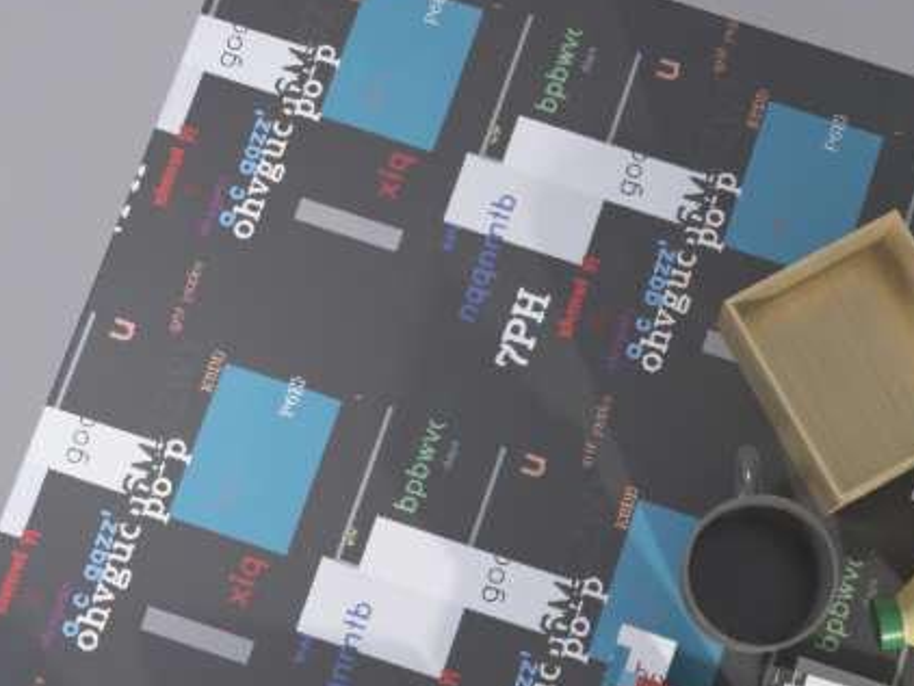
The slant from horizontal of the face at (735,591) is 0°.
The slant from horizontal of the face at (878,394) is 0°.
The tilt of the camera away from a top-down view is 12°.
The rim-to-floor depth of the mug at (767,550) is 77 mm.
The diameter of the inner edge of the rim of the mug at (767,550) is 79 mm.
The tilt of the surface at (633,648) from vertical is 90°.
